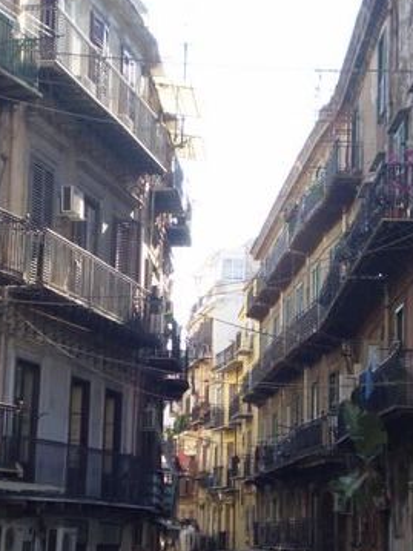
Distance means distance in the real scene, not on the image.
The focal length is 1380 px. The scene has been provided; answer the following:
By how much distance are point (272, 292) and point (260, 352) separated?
7811 millimetres

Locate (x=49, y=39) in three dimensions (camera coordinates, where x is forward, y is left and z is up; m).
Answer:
(26.69, 3.04, 4.59)

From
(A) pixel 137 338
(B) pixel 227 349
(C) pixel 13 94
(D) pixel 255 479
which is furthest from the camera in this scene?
(B) pixel 227 349

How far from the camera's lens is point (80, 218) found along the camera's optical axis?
2958cm

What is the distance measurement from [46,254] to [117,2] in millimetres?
9165

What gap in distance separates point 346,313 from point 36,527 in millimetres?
10953

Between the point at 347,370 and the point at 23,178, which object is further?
the point at 347,370

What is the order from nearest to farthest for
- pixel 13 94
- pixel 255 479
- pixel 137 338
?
pixel 13 94
pixel 137 338
pixel 255 479

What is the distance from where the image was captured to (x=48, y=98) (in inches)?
1107

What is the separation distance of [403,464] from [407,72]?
316 inches

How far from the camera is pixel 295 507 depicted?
49.5 m

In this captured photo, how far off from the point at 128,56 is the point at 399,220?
1206cm

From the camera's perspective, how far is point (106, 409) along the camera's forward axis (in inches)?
1309

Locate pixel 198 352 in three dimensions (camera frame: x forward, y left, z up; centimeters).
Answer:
(7878, 44, -440)

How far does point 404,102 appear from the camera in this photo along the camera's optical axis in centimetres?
2942

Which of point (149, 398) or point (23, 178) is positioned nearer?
point (23, 178)

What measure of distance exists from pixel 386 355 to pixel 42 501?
8.16 meters

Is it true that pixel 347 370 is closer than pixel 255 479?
Yes

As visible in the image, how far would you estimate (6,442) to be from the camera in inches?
984

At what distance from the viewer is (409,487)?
88.5 feet

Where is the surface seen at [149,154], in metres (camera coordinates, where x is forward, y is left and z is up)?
(32.95, 1.36, 2.90)

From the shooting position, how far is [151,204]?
3894cm

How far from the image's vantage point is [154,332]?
34.8m
